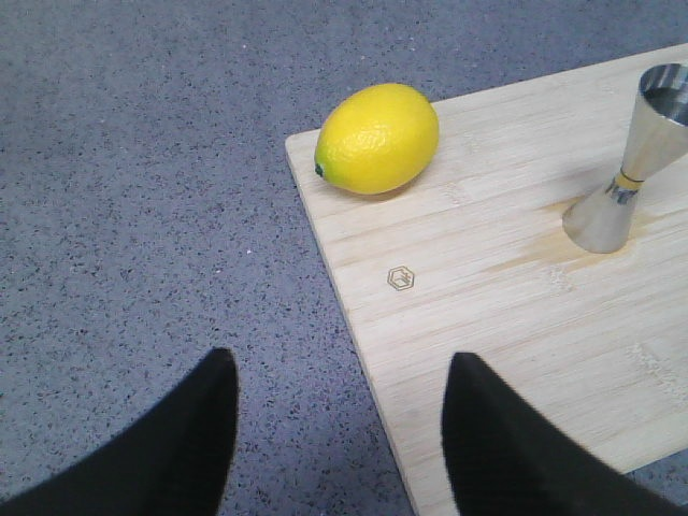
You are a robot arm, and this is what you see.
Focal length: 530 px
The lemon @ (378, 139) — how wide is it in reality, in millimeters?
79 mm
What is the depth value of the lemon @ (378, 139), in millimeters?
315 mm
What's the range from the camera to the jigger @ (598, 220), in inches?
13 in
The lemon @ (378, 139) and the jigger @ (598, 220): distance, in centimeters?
15 cm
